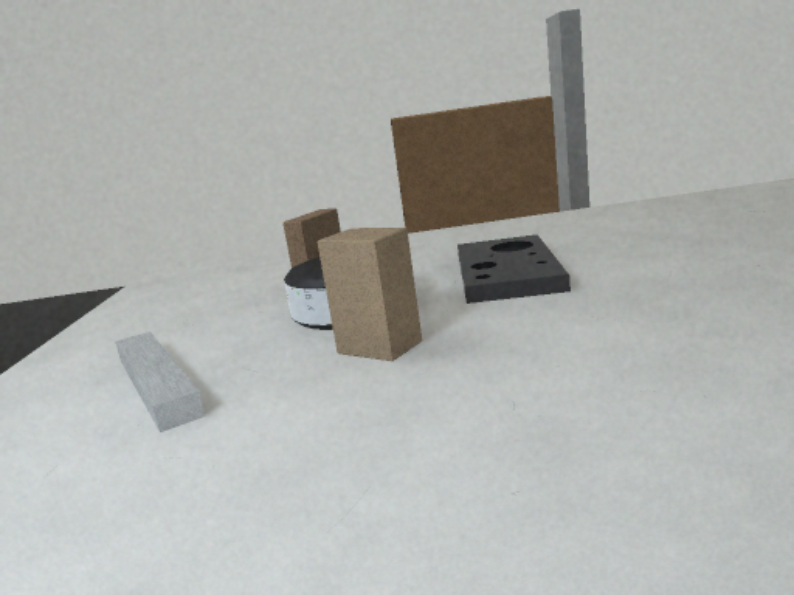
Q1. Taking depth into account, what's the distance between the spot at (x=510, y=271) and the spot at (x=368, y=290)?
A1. About 14.1 cm.

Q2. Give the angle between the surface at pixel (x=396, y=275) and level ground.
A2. About 90 degrees.

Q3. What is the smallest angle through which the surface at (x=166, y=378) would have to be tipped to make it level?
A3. About 0 degrees.

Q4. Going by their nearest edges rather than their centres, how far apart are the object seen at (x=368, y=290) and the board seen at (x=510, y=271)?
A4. About 6.9 cm.

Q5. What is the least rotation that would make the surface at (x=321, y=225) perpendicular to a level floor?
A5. About 0 degrees.

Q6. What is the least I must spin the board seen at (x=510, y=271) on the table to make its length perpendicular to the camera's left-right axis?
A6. About 6 degrees.

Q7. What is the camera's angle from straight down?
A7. About 73 degrees.

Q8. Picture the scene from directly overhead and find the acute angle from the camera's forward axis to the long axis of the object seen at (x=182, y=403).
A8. About 29 degrees.

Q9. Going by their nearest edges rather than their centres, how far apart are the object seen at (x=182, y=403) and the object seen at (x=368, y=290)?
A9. About 8.5 cm.

